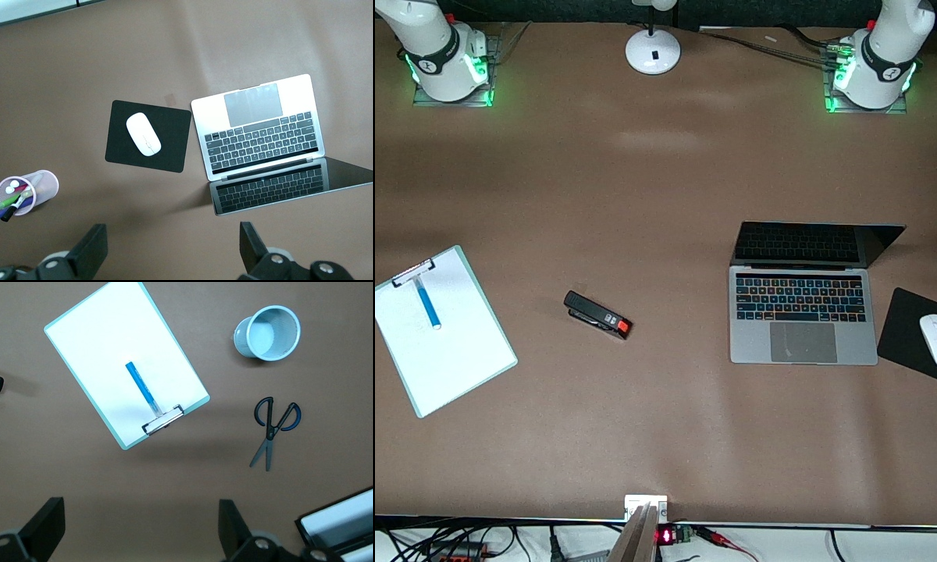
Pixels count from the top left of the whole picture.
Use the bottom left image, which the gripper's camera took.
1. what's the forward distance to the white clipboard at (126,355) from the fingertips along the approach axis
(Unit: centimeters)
I'd say 39.8 cm.
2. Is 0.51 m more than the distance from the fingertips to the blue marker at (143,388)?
yes
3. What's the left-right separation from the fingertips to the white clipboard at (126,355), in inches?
From here, 2.2 in left.
